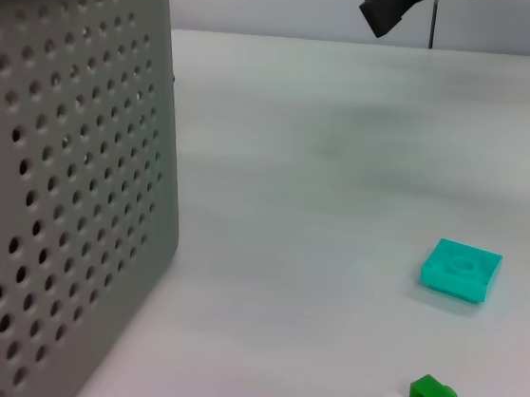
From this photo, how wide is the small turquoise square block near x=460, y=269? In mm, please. 31 mm.
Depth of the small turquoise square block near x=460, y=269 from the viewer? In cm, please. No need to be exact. 28 cm.
